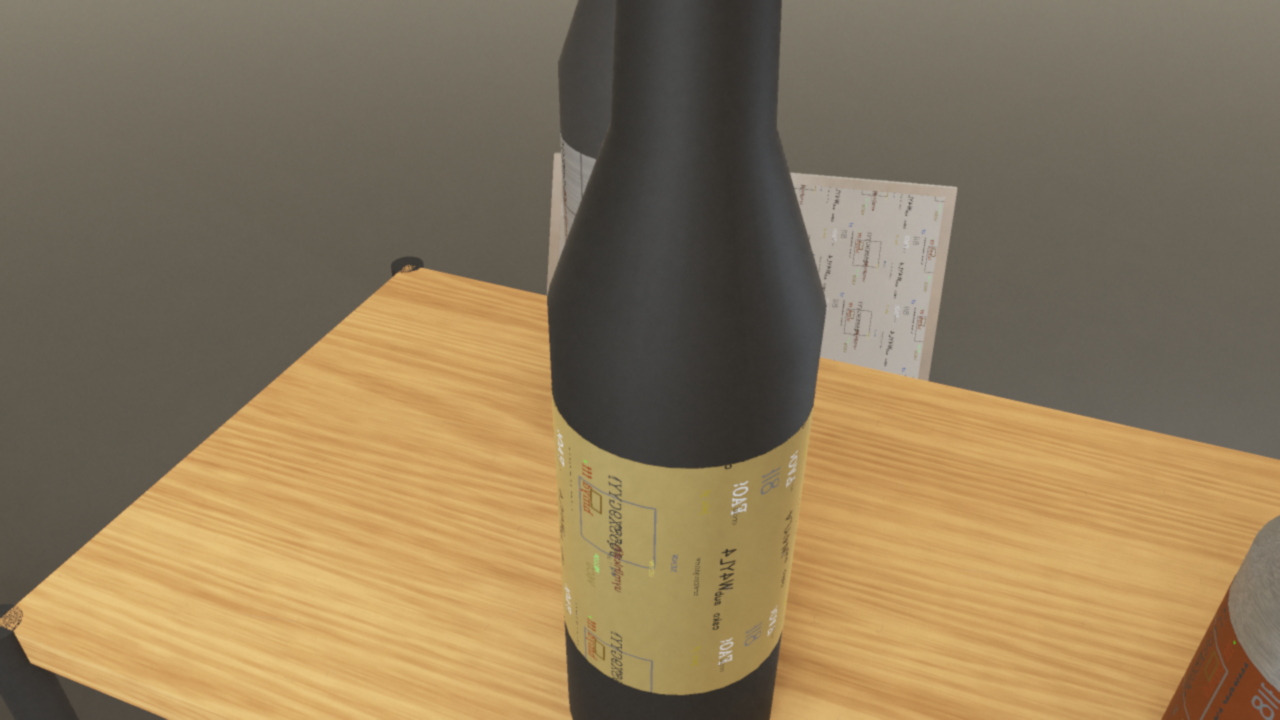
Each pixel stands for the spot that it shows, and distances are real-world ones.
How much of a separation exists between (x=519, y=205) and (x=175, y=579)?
3.134ft

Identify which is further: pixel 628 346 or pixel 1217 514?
pixel 1217 514

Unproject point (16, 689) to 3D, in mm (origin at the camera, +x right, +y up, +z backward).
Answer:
(-200, -106, -324)

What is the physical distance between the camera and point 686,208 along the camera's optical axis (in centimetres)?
18.5

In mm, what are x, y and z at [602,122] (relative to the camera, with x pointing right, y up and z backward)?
(-12, 75, -319)

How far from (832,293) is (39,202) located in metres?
0.991

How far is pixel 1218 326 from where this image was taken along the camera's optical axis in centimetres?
104.4

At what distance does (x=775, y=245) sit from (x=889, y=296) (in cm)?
69.8

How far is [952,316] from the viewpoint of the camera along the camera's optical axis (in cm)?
105.5

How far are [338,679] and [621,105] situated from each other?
0.203m

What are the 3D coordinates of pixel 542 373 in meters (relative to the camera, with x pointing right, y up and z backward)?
(-0.041, -0.006, -0.426)

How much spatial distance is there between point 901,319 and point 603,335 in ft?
2.330

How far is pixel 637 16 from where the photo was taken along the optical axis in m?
0.173

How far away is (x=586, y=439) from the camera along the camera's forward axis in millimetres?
214

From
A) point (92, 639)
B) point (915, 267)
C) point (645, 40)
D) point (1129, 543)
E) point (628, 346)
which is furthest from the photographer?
point (915, 267)

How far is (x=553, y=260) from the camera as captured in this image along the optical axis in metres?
0.907

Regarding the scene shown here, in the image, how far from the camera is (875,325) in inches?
34.35

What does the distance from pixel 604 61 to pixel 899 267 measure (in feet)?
1.948

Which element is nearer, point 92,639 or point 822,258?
point 92,639

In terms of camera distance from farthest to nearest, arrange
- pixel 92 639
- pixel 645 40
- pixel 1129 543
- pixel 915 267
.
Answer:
pixel 915 267
pixel 1129 543
pixel 92 639
pixel 645 40

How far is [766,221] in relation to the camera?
190 mm

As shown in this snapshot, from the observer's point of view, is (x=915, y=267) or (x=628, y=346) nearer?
(x=628, y=346)

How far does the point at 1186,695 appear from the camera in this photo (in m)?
0.237
